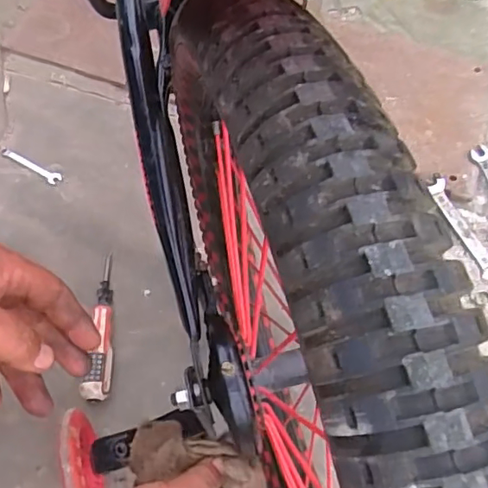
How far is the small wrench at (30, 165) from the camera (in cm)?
76.6
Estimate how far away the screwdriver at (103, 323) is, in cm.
64.4
